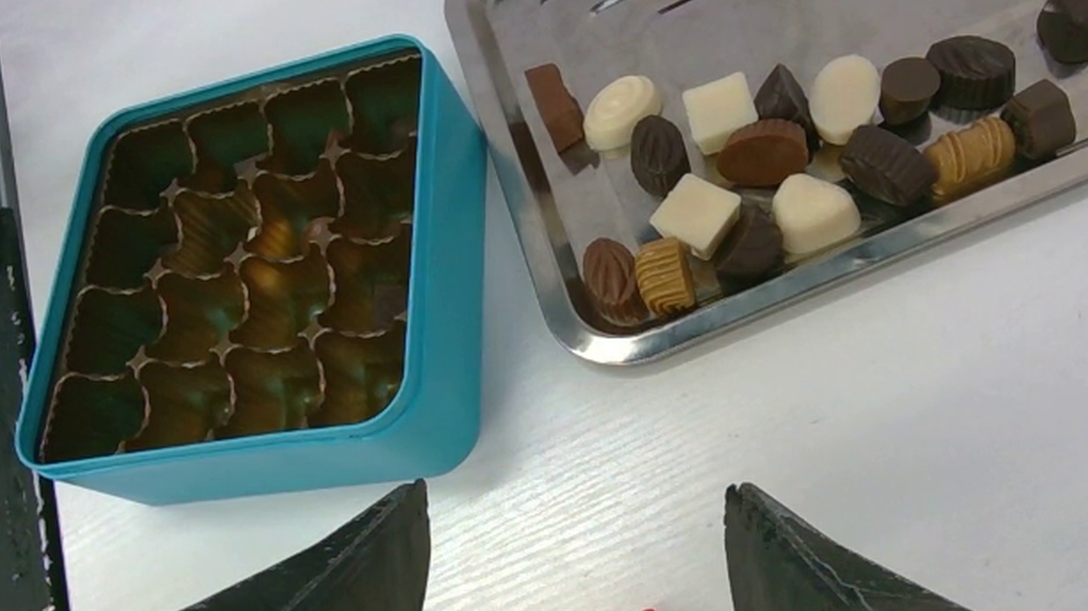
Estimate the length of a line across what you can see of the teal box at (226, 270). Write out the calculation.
Physical span ≈ 19.6 cm
Opposite edges: (59, 270), (482, 270)
Span in the image = 482 - 59 = 423 px
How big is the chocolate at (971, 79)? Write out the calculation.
Physical span ≈ 2.9 cm
Opposite edges: (971, 36), (971, 108)
Span in the image = 108 - 36 = 72 px
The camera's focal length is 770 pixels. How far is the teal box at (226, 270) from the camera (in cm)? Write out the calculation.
Distance from the camera = focal length * physical span / span in the image = 770 * 19.6 / 423 = 35.7 cm
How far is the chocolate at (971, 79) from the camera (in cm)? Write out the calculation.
Distance from the camera = focal length * physical span / span in the image = 770 * 2.9 / 72 = 31.0 cm
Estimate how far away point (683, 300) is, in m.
0.294
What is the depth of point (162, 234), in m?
0.371
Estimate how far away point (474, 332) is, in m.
0.327
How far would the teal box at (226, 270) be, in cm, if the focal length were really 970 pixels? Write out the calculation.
Distance from the camera = focal length * physical span / span in the image = 970 * 19.6 / 423 = 44.9 cm
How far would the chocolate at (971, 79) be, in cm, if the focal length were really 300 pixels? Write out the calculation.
Distance from the camera = focal length * physical span / span in the image = 300 * 2.9 / 72 = 12.1 cm
